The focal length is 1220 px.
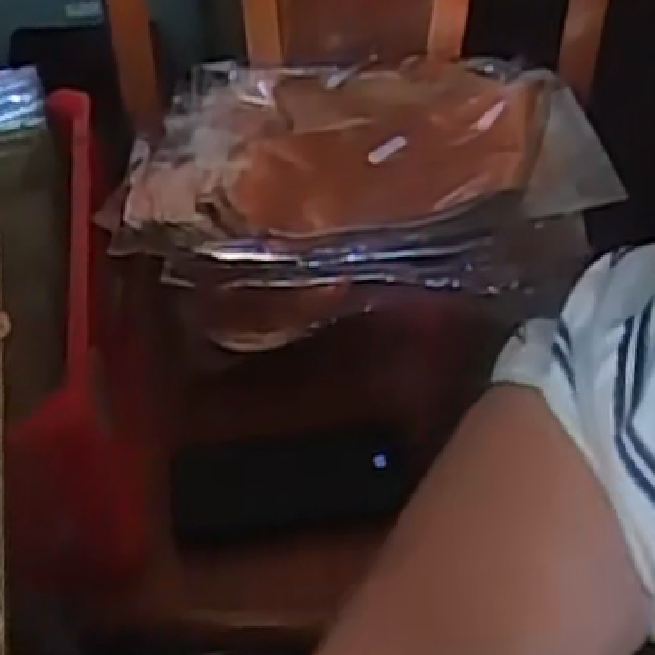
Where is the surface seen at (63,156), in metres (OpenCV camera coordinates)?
(-0.204, -0.132, 0.936)

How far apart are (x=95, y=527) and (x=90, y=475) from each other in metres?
0.033

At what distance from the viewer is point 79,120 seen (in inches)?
37.93

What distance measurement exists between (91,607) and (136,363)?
0.194 m

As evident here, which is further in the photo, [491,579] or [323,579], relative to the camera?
[323,579]

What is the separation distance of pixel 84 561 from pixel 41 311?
16.0cm

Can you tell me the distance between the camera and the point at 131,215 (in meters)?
0.882

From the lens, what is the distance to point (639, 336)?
349mm

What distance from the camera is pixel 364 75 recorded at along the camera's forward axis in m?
1.010

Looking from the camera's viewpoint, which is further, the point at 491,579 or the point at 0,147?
the point at 0,147

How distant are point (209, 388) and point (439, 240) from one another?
19.6 centimetres

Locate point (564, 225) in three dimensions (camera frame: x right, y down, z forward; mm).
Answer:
(167, -72, 865)

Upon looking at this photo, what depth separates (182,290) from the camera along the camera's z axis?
0.858 meters

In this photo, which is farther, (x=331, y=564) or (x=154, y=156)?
(x=154, y=156)

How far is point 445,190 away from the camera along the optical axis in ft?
2.936

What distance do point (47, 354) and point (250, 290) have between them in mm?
157

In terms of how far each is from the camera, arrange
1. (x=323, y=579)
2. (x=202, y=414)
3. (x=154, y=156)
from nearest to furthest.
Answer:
(x=323, y=579), (x=202, y=414), (x=154, y=156)

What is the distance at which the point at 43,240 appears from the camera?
31.38 inches

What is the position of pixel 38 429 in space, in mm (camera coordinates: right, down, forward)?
(-174, 61, 734)

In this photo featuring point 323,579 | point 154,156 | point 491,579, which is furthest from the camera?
point 154,156

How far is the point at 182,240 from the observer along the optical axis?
0.859 m

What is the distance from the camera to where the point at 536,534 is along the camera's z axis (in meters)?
0.394

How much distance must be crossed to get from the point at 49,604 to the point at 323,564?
179 millimetres
